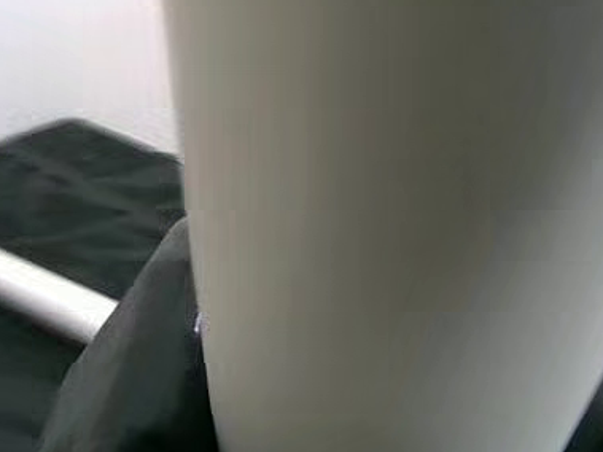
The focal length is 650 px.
[request] Given the point at (61, 314) and the point at (169, 323), return the one farther from the camera.
[reply] point at (61, 314)
[request] If I'm looking through this camera, how far away is the point at (482, 354)? [cm] Round it. Digits only.
[reply] 6
[request] Find the distance between the point at (358, 253) and the camera. [cm] Round it. Digits only.
[reply] 5
